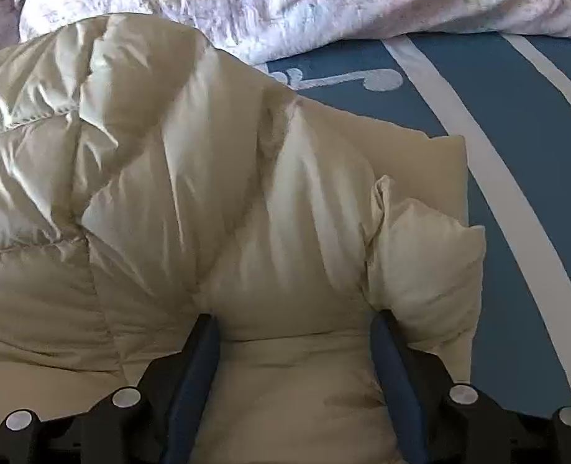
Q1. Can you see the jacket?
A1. Yes

